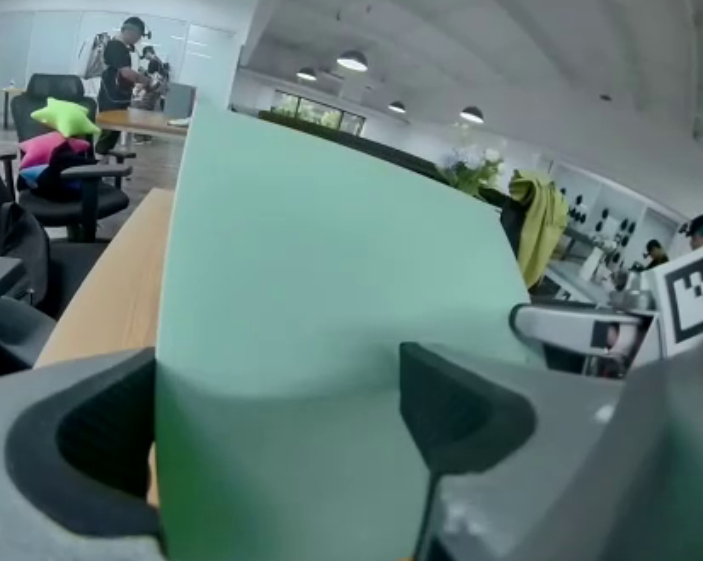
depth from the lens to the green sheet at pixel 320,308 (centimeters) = 10.5
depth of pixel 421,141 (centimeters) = 678.8
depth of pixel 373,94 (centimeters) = 645.8
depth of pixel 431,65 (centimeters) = 509.5
